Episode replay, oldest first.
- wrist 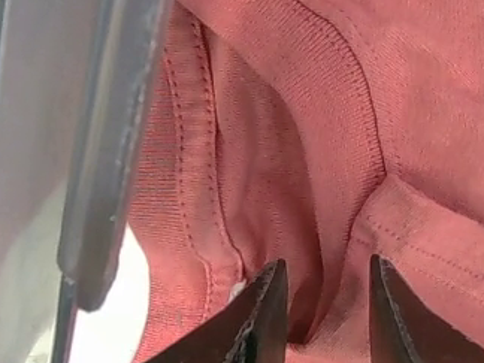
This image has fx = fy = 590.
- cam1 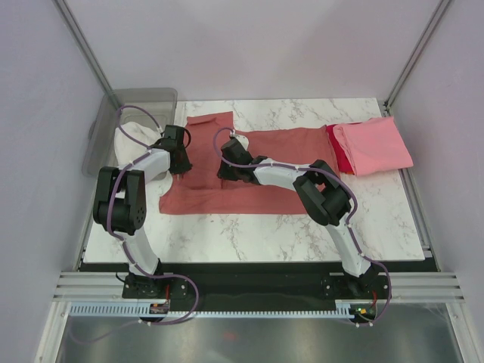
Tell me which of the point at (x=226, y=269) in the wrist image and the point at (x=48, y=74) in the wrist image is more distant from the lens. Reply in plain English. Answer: Looking at the point at (x=226, y=269) in the wrist image and the point at (x=48, y=74) in the wrist image, the one further back is the point at (x=226, y=269) in the wrist image.
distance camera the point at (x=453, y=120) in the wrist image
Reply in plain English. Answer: The point at (x=453, y=120) in the wrist image has a depth from the camera of 14.9 cm.
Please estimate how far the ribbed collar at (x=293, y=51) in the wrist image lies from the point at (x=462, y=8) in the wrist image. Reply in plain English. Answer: Measured in 3D, the distance from the ribbed collar at (x=293, y=51) in the wrist image to the point at (x=462, y=8) in the wrist image is 4.4 cm.
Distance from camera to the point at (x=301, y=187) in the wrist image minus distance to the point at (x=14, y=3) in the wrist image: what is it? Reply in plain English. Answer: The front-to-back separation from the point at (x=14, y=3) in the wrist image back to the point at (x=301, y=187) in the wrist image is 9.1 cm.
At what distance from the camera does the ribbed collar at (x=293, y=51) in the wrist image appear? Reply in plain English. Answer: The distance between the lens and the ribbed collar at (x=293, y=51) in the wrist image is 14.4 cm.
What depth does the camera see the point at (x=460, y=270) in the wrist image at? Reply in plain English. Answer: Measured from the camera, the point at (x=460, y=270) in the wrist image is 15.9 cm away.
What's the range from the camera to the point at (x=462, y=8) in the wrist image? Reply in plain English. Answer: The distance from the camera to the point at (x=462, y=8) in the wrist image is 14.2 cm.
